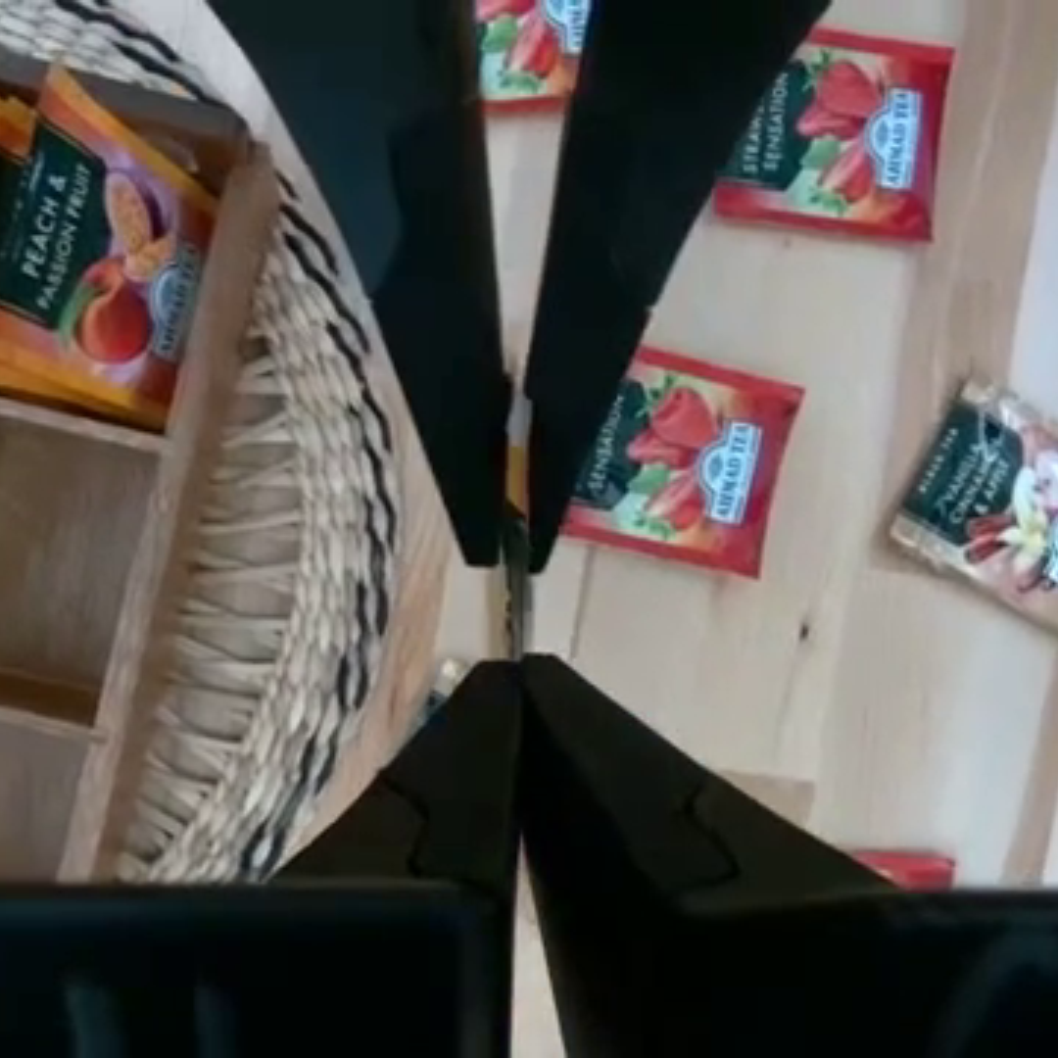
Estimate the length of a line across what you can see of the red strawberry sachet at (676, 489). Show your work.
Actual size ≈ 6.4 cm
Endpoints: (660, 557), (707, 366)
Size in the image = √((707 − 660)² + (557 − 366)²) = 197 px
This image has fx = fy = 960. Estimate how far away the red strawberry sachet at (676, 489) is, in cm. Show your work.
Distance = focal length × actual size / size in the image = 960 × 6.4 / 197 = 31.2 cm
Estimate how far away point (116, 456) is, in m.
0.285
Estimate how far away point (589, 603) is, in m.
0.310
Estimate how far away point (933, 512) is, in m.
0.315
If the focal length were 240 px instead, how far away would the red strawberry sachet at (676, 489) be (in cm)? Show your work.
Distance = focal length × actual size / size in the image = 240 × 6.4 / 197 = 7.8 cm
